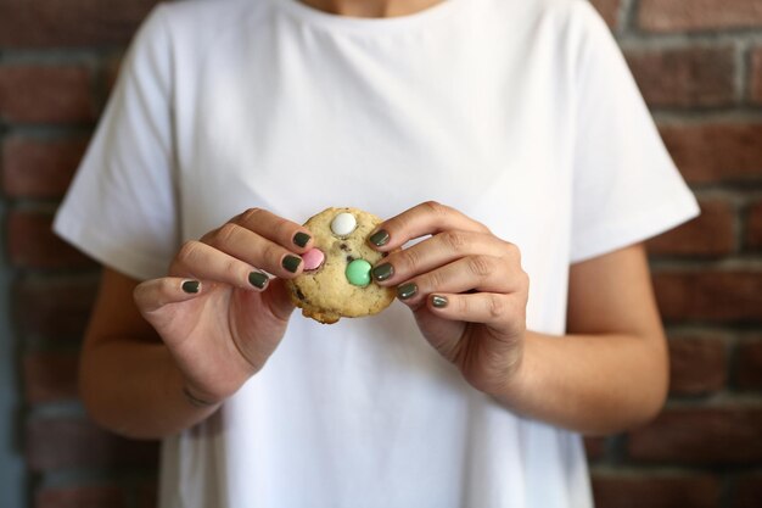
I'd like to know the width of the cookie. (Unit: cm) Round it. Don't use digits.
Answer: Seven centimetres.
